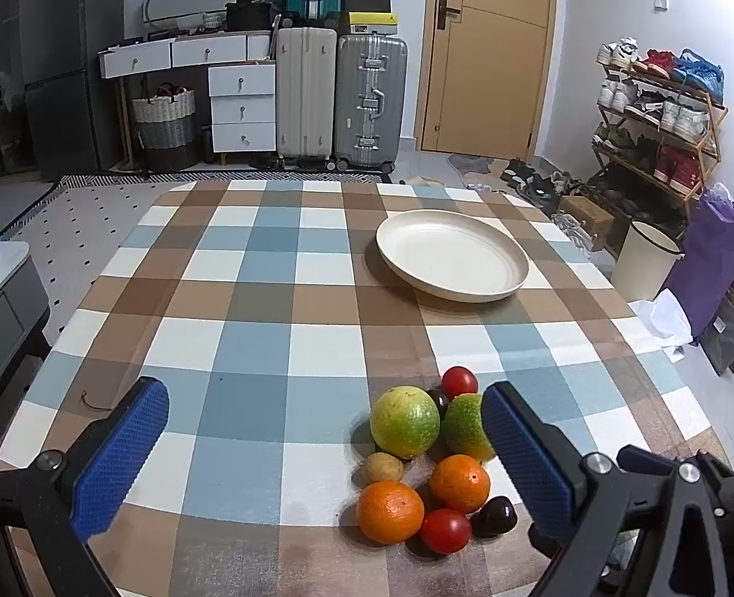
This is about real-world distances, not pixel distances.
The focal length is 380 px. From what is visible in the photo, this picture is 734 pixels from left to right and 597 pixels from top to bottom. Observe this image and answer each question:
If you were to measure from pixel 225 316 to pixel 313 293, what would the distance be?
0.095 meters

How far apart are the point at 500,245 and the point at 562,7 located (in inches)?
101.75

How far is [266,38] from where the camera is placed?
145.7cm

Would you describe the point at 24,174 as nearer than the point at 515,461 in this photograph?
No

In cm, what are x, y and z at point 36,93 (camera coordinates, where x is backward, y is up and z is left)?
(-123.2, 112.7, 181.5)

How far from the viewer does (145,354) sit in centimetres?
29.4

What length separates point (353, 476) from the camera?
24.1cm

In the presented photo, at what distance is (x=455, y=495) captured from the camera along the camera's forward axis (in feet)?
0.674

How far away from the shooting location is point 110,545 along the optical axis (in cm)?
16.1

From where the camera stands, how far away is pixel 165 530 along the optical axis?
7.18 inches

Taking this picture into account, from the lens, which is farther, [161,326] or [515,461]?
[161,326]

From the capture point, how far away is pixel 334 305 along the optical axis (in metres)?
0.383

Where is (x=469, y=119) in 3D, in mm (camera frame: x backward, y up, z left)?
(-2279, 1187, -720)

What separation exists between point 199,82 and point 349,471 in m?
2.152

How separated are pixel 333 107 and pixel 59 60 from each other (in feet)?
5.155

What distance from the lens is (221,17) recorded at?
4.793 ft

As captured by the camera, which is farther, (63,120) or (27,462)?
(63,120)

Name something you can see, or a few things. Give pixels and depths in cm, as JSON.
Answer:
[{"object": "plate", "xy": [452, 255], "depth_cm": 47.5}]
